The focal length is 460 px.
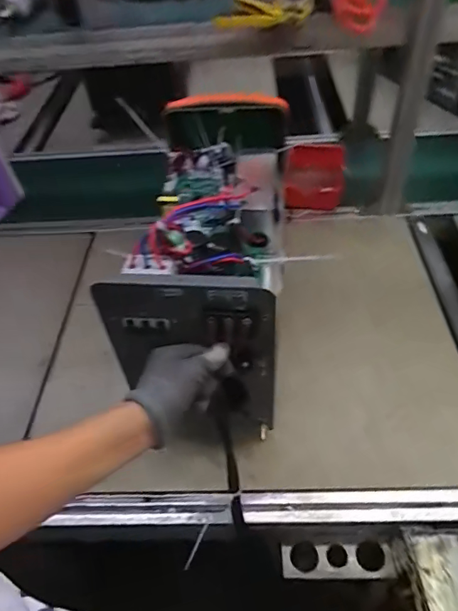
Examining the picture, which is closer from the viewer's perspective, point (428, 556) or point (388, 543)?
point (428, 556)

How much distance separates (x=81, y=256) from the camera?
105.3 centimetres

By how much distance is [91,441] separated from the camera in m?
0.410

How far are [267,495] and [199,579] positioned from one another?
0.284 meters

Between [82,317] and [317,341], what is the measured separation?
17.35 inches

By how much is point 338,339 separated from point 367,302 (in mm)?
86

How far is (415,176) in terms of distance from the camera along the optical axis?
1.115 meters

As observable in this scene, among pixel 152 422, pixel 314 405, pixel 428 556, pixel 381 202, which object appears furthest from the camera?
pixel 381 202

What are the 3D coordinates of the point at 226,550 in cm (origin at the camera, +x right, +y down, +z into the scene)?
(-0.5, 43.1, 80.5)

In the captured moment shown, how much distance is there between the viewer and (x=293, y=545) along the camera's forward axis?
65.1 cm

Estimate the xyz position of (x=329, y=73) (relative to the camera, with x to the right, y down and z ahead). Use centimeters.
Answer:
(37.4, -86.6, 171.1)

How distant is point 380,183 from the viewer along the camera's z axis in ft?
3.426

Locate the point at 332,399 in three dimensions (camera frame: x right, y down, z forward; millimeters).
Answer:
(190, 173, 838)

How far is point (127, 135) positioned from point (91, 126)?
5.80 inches

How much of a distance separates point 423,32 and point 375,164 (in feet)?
1.044

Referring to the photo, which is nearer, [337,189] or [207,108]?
[207,108]

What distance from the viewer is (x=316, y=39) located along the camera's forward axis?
2.871 ft

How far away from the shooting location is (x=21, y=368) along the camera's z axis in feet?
2.861

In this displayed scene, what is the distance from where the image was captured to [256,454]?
0.681 metres

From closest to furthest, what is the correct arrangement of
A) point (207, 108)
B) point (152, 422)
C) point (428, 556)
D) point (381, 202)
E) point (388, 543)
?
point (152, 422) → point (428, 556) → point (388, 543) → point (207, 108) → point (381, 202)

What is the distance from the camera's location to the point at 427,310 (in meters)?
0.772

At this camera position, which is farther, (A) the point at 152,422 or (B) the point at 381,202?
(B) the point at 381,202

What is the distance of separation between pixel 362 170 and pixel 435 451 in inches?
25.50
